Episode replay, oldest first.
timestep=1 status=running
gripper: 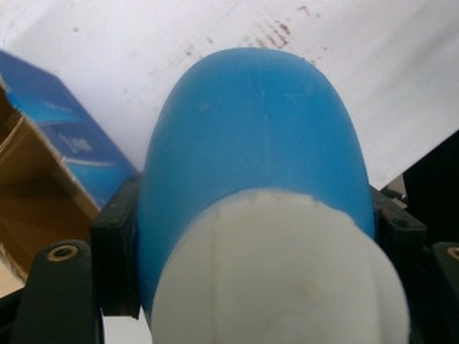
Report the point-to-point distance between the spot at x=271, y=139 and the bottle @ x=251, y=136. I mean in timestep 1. 0.5 cm
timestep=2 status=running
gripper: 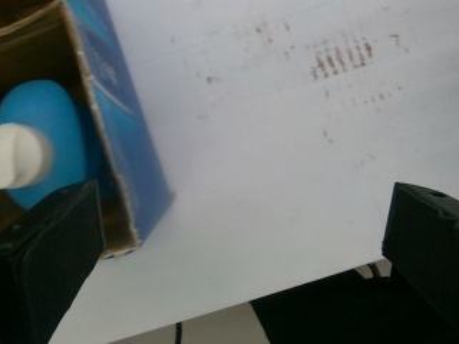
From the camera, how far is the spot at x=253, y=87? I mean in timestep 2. 34.9 cm
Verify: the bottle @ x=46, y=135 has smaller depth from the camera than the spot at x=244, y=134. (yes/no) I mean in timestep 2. yes
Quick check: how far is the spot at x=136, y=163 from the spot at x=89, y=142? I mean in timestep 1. 9.1 cm
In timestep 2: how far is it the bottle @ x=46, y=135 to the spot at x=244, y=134 22.1 cm
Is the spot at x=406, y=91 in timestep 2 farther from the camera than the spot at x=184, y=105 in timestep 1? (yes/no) yes
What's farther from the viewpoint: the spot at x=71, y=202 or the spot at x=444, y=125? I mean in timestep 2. the spot at x=444, y=125
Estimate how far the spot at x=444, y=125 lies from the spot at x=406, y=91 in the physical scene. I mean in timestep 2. 6.0 cm
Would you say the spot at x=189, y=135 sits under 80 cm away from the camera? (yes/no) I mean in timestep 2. yes
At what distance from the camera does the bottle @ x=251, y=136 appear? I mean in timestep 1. 7.2 cm
